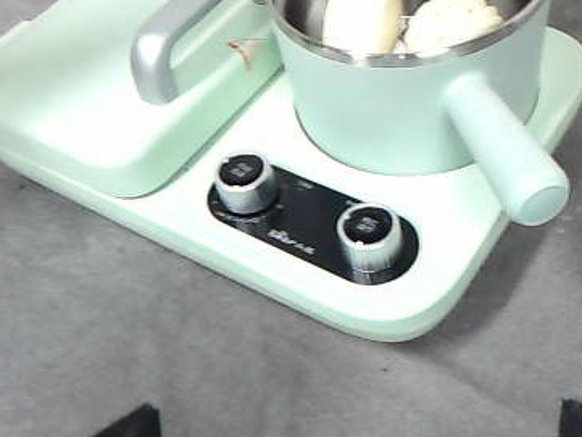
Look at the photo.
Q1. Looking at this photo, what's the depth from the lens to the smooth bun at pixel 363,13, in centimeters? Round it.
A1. ~42 cm

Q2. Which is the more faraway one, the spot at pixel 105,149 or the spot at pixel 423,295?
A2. the spot at pixel 105,149

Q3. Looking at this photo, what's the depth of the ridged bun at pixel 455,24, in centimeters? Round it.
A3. ~41 cm

